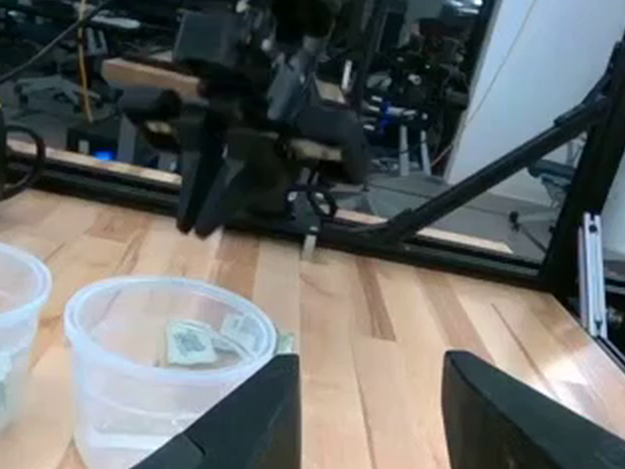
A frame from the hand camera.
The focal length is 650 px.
how much deeper in the frame is the spot at pixel <542, 44> than the spot at pixel <186, 144>
(in inches)
Answer:
108.9
In this picture, how far from the camera is the spot at pixel <580, 142>? (in inches)
Answer:
29.6
Who's closer to the camera, the spot at pixel <604, 162> or the spot at pixel <620, 456>?
Answer:
spot at pixel <620, 456>
what is distance between the spot at pixel <580, 142> and the spot at pixel <204, 30>
(in inches)
Answer:
20.2
Depth order question: does the spot at pixel <560, 368> come after the spot at pixel <204, 30> going away from the camera?
Answer:
yes
what is distance between the spot at pixel <542, 44> and the spot at pixel <604, 162>
(in inches)
Answer:
108.6
Estimate the distance that separates the spot at pixel <186, 144> and the spot at pixel <620, 456>. (in inches)
Answer:
16.4
